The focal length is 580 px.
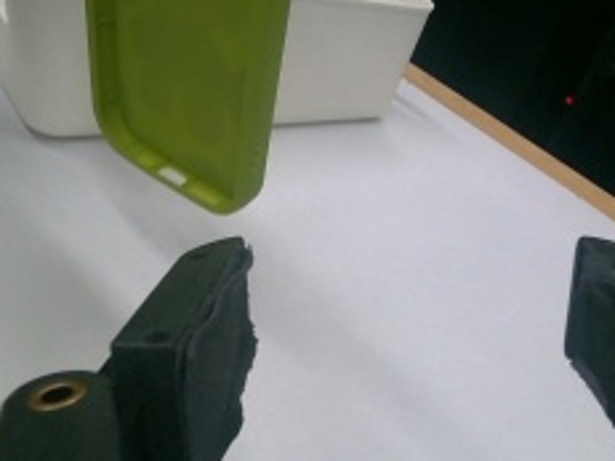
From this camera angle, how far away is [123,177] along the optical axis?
0.32 meters

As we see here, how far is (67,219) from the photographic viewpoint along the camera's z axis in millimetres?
281

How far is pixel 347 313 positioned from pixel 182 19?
14.9 centimetres

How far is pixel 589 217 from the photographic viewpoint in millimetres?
427

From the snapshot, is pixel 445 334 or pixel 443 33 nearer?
pixel 445 334

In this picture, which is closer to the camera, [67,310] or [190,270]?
[190,270]

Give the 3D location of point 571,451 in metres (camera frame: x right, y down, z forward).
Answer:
(0.114, 0.095, 0.238)

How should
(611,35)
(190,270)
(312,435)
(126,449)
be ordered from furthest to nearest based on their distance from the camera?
1. (611,35)
2. (312,435)
3. (190,270)
4. (126,449)

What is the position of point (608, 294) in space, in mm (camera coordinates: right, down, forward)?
(45, 10, 82)

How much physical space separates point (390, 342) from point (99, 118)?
15.5cm

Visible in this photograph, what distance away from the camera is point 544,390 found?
26.4 centimetres

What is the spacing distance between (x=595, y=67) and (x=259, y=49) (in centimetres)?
154.0

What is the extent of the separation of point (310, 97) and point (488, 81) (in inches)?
52.68

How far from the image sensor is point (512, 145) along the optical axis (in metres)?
0.56

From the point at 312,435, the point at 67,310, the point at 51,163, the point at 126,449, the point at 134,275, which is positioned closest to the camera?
the point at 126,449

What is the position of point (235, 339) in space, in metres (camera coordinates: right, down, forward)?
(-0.011, 0.017, 0.089)

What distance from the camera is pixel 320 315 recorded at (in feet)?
0.88

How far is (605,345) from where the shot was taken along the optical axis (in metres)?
0.08

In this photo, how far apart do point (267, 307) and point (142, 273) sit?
0.188ft

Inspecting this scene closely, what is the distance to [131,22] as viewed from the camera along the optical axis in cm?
20.4

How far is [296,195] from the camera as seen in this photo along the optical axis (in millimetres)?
346

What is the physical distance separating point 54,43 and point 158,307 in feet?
0.84

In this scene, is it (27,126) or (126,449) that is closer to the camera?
(126,449)
